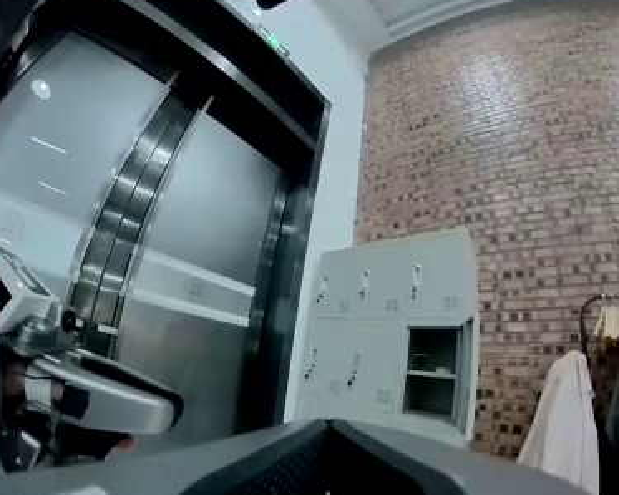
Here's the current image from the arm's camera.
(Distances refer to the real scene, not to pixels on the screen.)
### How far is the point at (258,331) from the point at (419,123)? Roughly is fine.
230 centimetres

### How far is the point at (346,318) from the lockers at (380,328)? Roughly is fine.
22 centimetres

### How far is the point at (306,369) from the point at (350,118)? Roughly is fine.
245 centimetres

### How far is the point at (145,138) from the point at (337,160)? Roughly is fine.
148 centimetres

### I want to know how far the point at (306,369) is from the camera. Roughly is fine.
135 centimetres

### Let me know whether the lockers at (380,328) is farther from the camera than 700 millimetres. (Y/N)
Y

